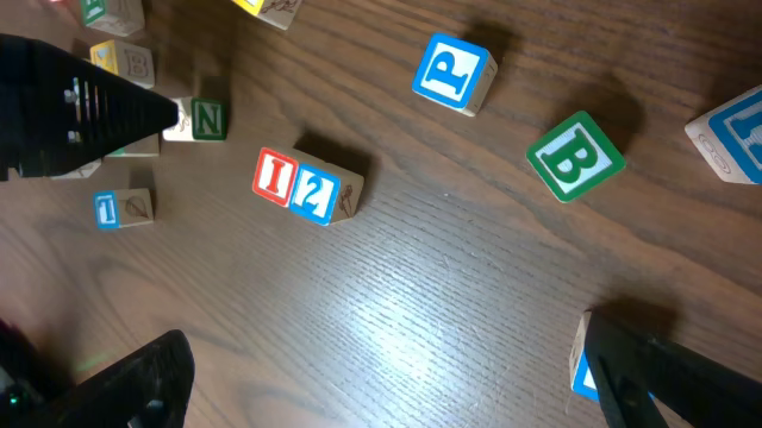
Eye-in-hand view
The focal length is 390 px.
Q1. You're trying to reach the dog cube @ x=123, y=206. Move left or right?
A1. left

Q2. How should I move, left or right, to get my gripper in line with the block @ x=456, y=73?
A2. right

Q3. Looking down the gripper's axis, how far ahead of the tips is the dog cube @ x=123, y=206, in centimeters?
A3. around 21.2 cm

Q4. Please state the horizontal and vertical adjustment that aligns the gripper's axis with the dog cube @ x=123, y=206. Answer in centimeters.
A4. left: 20.8 cm, then down: 5.4 cm

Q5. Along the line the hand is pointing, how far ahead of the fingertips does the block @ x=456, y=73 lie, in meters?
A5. around 0.122 m

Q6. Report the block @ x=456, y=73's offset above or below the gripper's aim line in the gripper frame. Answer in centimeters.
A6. up: 5.5 cm

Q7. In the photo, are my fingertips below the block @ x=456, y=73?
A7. yes

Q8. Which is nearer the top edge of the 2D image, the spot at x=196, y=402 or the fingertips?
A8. the fingertips

